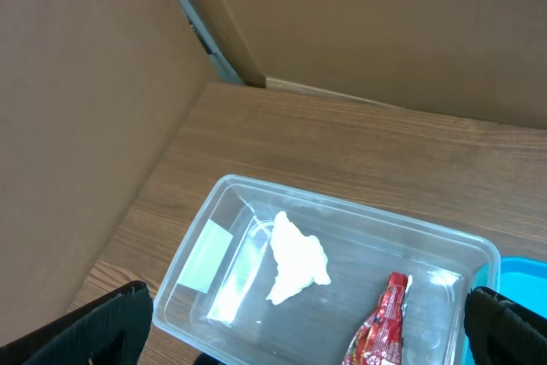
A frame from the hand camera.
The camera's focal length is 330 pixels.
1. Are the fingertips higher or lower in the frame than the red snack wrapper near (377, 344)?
Higher
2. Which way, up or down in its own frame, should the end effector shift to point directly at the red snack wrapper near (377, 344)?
Down
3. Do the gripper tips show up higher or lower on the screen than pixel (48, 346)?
Higher
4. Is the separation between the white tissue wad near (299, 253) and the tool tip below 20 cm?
No
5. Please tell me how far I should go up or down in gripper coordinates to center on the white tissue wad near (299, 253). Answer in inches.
Down by 6.9 in
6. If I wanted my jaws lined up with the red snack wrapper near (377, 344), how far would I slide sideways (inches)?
Right by 2.8 in
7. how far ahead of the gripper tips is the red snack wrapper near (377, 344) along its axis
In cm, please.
16.6 cm
